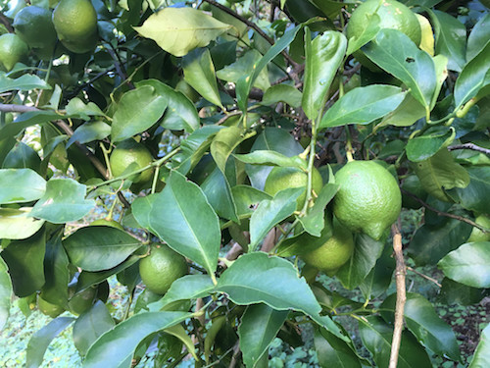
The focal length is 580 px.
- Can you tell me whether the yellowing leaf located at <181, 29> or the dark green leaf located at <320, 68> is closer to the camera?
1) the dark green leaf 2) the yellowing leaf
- 1
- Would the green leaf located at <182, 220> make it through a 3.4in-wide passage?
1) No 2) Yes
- 2
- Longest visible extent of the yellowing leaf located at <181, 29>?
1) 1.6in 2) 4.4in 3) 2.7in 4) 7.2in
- 2
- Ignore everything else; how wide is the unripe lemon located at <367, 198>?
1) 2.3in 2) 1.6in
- 1
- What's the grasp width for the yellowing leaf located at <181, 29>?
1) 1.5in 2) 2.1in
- 2
